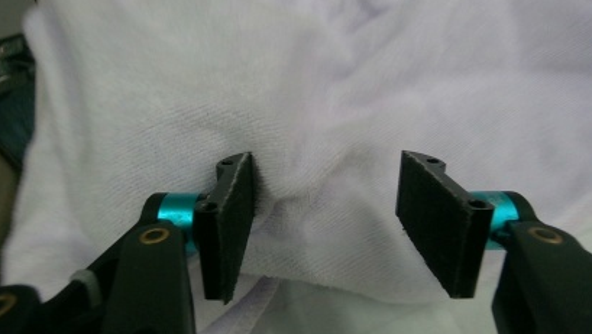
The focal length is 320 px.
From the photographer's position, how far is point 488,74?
208mm

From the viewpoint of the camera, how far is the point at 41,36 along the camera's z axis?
0.161 metres

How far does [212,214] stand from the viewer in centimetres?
7.5

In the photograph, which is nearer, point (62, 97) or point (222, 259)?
point (222, 259)

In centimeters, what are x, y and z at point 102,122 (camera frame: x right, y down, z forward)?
(-8.7, -2.0, 13.9)

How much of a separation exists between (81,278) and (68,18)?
0.487 ft

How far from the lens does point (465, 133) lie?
19.1 centimetres

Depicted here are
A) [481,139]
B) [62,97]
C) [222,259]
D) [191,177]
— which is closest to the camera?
[222,259]

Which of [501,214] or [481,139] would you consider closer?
[501,214]

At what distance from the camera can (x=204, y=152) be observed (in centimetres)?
13.8

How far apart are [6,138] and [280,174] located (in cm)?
28.8

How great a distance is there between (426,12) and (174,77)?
0.580 feet

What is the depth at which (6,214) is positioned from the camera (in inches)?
8.97

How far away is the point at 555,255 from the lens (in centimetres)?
6.6

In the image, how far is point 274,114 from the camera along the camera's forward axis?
14.7 centimetres

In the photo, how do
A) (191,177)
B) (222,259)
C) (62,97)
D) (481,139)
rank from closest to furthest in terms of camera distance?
(222,259) < (191,177) < (62,97) < (481,139)

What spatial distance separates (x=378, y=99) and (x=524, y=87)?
9.7 cm

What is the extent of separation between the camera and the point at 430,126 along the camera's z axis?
19.3 centimetres

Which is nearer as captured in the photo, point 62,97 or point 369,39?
point 62,97

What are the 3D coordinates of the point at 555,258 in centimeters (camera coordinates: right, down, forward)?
(5.4, 1.9, 6.5)

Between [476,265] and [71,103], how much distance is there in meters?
0.181

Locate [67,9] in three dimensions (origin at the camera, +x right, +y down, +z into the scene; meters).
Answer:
(-0.115, -0.079, 0.155)

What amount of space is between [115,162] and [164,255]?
0.278 feet
